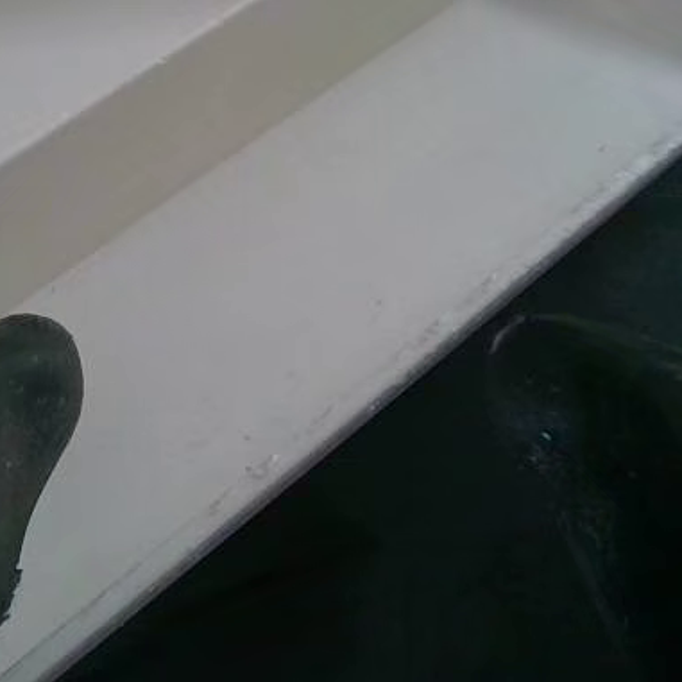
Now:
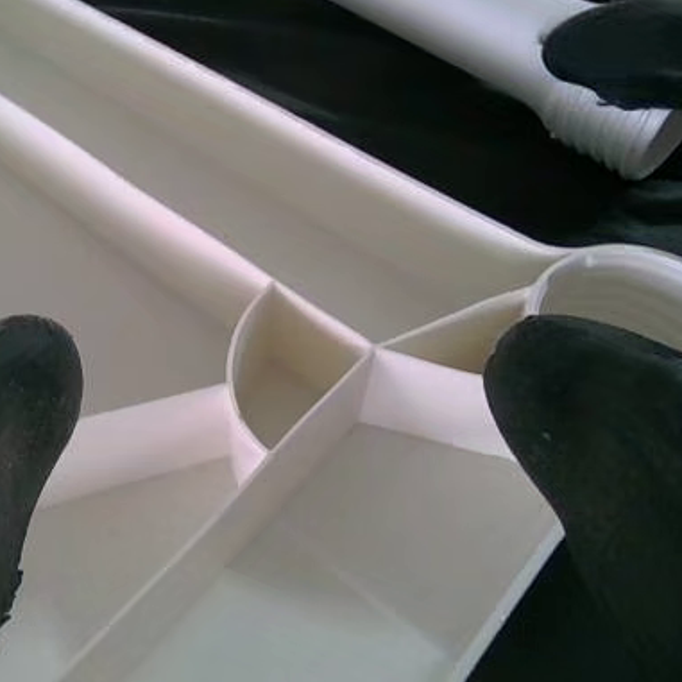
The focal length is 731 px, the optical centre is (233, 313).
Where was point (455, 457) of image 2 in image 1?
out of view
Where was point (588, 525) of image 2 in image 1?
on the gripper
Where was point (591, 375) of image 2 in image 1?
on the gripper
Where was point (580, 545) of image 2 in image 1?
on the gripper
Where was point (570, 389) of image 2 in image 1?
on the gripper
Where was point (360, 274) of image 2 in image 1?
out of view
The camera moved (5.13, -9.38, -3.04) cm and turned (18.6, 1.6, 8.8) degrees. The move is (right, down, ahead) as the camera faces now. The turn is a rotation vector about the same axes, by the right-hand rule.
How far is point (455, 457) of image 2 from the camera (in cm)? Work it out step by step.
In image 1: out of view, so can't triangulate
Estimated depth ~ 18.2 cm
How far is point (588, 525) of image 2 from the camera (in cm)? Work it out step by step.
In image 1: it moves with the camera, so can't triangulate
Estimated depth ~ 8.1 cm
